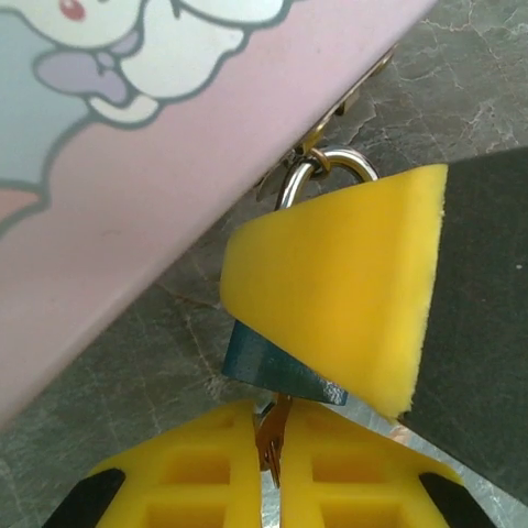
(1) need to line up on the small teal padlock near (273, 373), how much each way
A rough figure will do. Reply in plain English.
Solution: Jog 0 cm to the right and 2 cm up.
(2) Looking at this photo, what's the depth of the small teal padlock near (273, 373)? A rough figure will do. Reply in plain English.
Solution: Around 8 cm.
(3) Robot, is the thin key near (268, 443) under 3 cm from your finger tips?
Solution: yes
